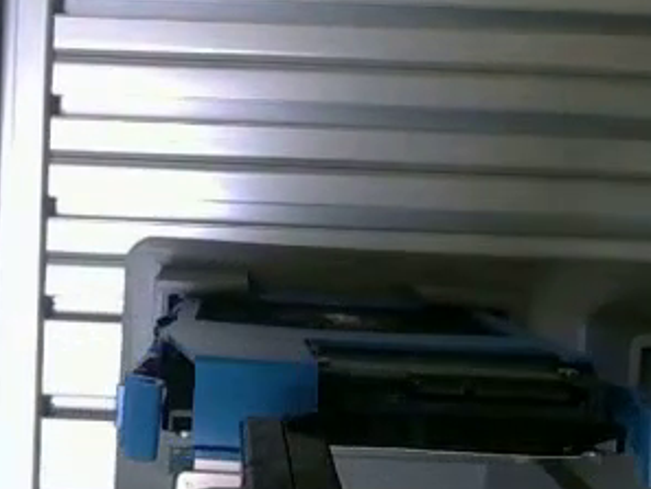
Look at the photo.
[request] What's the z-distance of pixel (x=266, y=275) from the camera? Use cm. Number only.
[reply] 34.4
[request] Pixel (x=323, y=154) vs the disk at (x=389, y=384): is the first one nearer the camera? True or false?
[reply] false
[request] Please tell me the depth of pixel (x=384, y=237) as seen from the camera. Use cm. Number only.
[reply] 34.9
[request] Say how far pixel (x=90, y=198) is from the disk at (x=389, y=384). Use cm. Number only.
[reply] 18.0
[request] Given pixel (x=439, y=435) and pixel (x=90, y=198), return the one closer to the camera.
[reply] pixel (x=439, y=435)
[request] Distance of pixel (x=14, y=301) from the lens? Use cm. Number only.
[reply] 33.5
